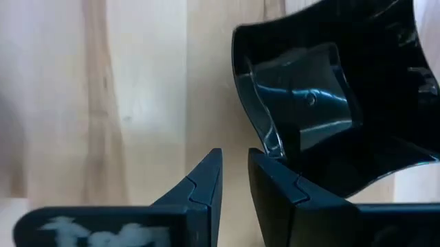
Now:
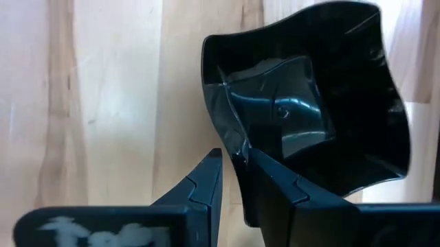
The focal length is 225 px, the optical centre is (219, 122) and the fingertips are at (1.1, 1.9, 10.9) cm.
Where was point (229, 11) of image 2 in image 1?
[251, 3]
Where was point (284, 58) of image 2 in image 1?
[309, 47]
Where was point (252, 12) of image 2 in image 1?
[274, 3]
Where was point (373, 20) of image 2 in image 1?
[402, 1]
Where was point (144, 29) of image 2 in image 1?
[172, 27]
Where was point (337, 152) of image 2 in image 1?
[368, 137]
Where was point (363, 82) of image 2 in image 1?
[393, 64]
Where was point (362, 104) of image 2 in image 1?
[393, 87]
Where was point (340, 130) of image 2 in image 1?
[368, 116]
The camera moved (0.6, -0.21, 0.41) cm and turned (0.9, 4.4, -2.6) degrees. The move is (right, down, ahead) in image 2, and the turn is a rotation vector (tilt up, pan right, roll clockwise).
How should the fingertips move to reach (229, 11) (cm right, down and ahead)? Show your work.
Same point in image 1: (251, 3)
Lens distortion: small
With the camera's turn undone = (251, 3) rotated by (-0.9, -4.4, 2.6) degrees = (239, 10)
Shift in x = 239 - 229 = 10 px
Pixels from centre = 239 - 219 = 20 px
Depth = (focal length * move right - pixels from centre * move ahead) / shift = (225 * 0.6 - 20 * 0.41) / 10 = (135 - 8.2) / 10 = 126.8 / 10 = 12.7 cm
Right of the camera = (x - centre x) * depth / focal length = (229 - 219) * 12.7 / 225 = 0.6 cm
Down from the camera = (y - centre y) * depth / focal length = (11 - 122) * 12.7 / 225 = -6.3 cm
Offset = (right, down, depth) - fingertips = (0.6, -6.3, 12.7) - (1.1, 1.9, 10.9) = (-0.5, -8.2, 1.8) cm
Between the fingers? no
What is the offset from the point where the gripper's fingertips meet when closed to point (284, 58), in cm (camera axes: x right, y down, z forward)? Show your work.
Same point in image 1: (309, 47)
Lens distortion: small
With the camera's turn undone = (309, 47) rotated by (-0.9, -4.4, 2.6) degrees = (292, 57)
Shift in x = 292 - 284 = 8 px, too small to triangulate
Depth ≈ 11.4 cm
Right of the camera = (x - centre x) * depth / focal length = (284 - 219) * 11.4 / 225 = 3.3 cm
Down from the camera = (y - centre y) * depth / focal length = (58 - 122) * 11.4 / 225 = -3.2 cm
Offset = (right, down, depth) - fingertips = (3.3, -3.2, 11.4) - (1.1, 1.9, 10.9) = (2.2, -5.1, 0.5) cm
Between the fingers? no
